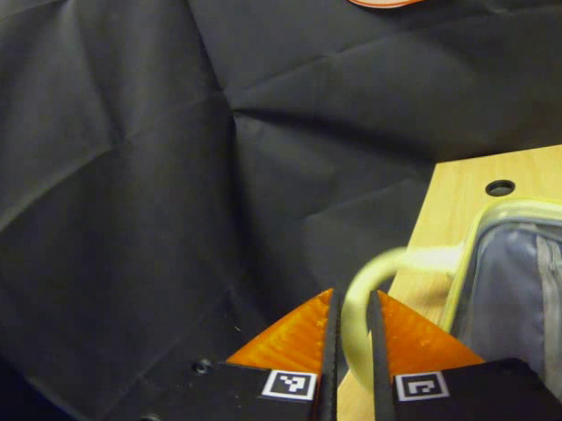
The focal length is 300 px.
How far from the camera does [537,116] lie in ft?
1.136

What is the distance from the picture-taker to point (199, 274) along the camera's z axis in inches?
23.60

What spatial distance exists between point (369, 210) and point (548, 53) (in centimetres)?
52.8

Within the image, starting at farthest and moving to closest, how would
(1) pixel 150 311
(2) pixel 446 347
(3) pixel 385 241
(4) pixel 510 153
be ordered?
(3) pixel 385 241 > (1) pixel 150 311 > (4) pixel 510 153 > (2) pixel 446 347

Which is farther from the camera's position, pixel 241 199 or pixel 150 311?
pixel 241 199

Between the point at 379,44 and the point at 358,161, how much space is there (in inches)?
11.22

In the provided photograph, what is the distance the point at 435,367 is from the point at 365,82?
552 millimetres

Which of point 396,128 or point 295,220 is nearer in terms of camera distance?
point 396,128

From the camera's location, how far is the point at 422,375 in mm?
69

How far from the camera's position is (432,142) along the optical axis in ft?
1.698

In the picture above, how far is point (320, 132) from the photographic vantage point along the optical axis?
1.958ft

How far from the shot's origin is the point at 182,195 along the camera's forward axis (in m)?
0.578

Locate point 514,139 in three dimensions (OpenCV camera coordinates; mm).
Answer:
(449, -147, 409)

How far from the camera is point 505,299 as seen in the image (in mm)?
192

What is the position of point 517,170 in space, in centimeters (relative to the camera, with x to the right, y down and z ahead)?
(40.2, -6.7, 37.0)

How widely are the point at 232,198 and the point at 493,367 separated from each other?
2.055 feet

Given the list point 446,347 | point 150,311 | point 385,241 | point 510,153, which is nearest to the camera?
point 446,347

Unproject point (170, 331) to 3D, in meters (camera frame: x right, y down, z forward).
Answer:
(-0.253, 0.296, 0.539)

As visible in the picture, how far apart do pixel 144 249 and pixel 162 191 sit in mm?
135

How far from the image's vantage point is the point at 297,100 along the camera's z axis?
22.61 inches

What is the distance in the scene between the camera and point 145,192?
1.747ft

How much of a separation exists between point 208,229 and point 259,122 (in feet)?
0.957
